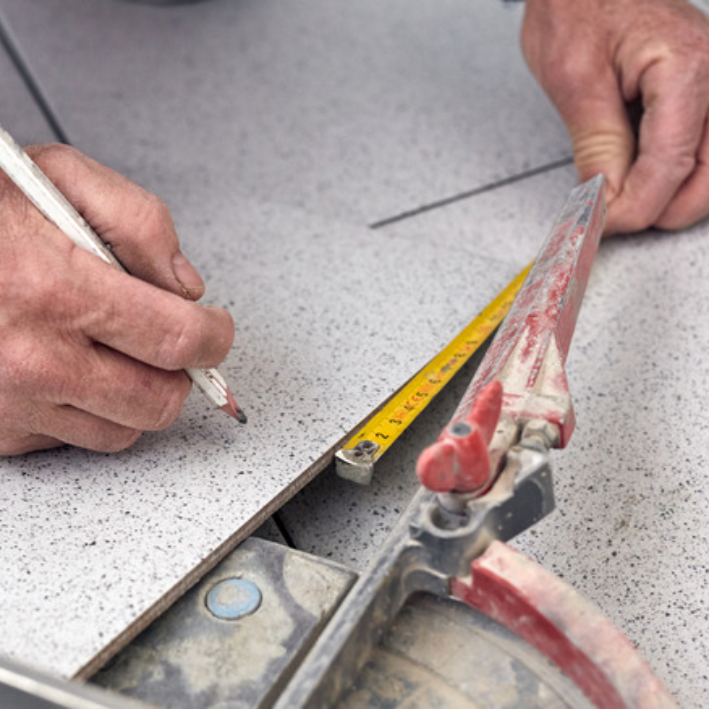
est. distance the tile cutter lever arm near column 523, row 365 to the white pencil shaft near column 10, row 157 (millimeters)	167
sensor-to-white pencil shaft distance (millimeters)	469
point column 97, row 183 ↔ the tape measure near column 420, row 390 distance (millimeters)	140
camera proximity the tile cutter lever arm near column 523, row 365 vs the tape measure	tile cutter lever arm
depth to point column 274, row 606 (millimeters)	476
